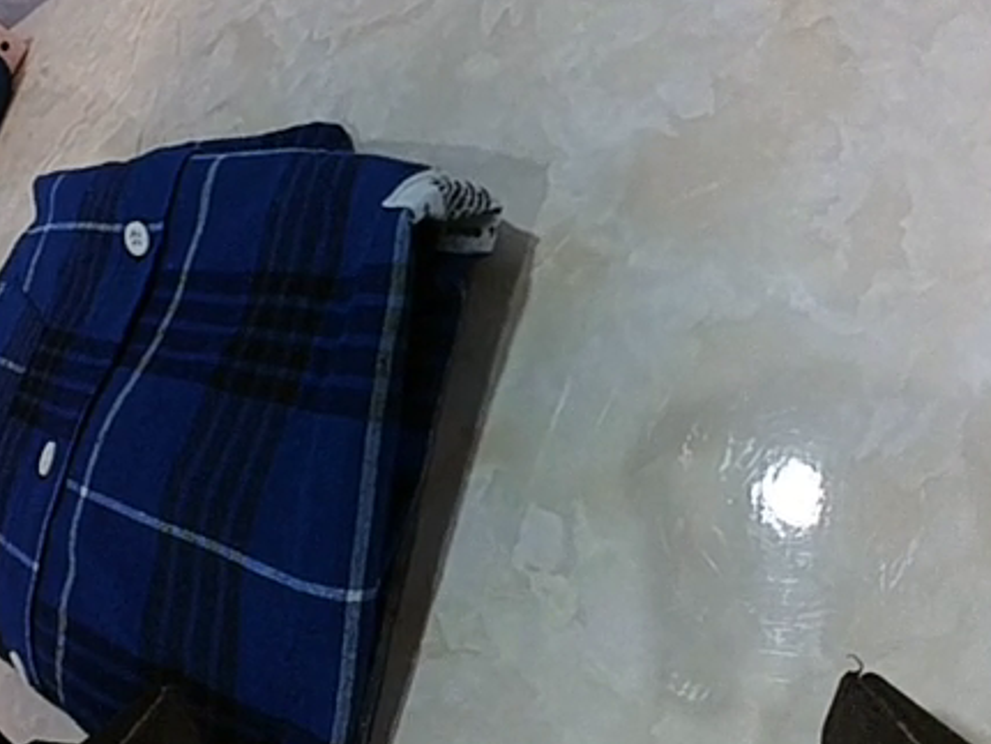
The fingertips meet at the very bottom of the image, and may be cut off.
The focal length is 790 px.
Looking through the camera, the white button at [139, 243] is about 26.4 cm away.
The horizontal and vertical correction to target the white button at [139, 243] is 13.3 cm left and 0.6 cm up.
